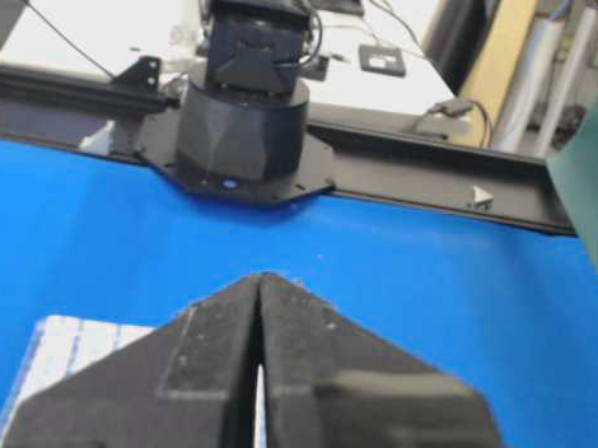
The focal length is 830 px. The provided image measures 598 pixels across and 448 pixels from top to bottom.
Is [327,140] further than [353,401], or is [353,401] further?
[327,140]

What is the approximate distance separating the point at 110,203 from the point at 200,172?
0.295 ft

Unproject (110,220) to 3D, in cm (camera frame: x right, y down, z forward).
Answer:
(-16.4, -0.3, 71.5)

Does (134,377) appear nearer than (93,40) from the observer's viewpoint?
Yes

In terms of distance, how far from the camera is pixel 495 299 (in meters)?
0.714

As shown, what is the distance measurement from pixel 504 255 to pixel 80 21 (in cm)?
74.5

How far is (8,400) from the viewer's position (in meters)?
0.503

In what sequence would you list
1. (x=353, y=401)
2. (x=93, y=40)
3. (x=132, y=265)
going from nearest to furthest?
1. (x=353, y=401)
2. (x=132, y=265)
3. (x=93, y=40)

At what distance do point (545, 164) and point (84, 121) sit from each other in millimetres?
523

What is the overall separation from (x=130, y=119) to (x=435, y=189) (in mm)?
347

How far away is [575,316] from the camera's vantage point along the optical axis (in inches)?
28.07

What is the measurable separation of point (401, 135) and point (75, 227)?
1.386ft

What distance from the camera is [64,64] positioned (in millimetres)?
1046

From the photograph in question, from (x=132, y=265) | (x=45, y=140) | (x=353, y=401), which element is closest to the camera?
(x=353, y=401)

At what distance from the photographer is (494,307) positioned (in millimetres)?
703

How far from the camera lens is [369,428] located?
0.251 ft

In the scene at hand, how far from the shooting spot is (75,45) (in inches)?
43.25

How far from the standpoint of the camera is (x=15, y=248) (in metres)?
0.651

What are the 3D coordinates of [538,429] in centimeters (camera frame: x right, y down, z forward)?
(16.6, 14.2, 57.3)

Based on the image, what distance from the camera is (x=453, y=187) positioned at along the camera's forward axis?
913 millimetres

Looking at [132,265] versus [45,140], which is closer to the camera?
[132,265]

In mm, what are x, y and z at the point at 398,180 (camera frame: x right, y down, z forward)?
(108, -47, 905)

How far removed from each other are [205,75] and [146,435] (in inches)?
27.14
